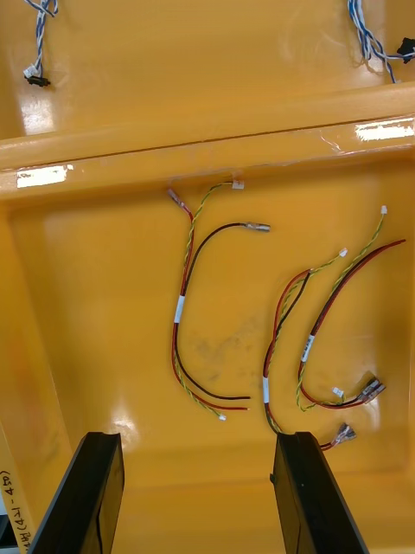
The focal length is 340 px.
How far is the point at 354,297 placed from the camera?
0.27 m

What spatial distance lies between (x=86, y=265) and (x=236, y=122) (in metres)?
0.15

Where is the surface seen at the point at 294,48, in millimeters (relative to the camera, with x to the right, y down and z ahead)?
(62, -151, 224)

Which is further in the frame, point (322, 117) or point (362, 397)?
point (362, 397)

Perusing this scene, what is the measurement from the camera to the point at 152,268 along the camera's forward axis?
0.865 feet

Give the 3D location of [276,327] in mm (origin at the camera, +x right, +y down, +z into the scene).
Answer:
(60, 40, 270)

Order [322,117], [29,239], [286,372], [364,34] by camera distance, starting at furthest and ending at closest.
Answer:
1. [286,372]
2. [29,239]
3. [364,34]
4. [322,117]

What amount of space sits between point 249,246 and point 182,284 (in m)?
0.06

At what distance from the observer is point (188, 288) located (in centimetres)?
26.7

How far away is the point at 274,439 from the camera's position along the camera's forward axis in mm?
299

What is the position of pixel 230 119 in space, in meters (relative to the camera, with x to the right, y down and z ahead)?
(0.016, -0.081, 0.176)

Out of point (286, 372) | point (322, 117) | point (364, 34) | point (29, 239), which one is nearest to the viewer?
point (322, 117)

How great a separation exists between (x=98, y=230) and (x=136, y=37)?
13.2cm

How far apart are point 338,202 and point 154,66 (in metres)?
0.16

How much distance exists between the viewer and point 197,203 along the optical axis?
0.819 feet

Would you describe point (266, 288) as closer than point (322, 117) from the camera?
No

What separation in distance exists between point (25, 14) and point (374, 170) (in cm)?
25.8

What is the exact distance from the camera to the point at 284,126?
17.7 centimetres

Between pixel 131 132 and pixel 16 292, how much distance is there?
0.16 metres

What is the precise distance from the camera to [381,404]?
0.29 meters

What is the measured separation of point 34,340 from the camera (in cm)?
27.7

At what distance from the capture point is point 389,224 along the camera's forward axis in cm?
25.1

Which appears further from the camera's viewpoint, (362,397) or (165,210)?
(362,397)
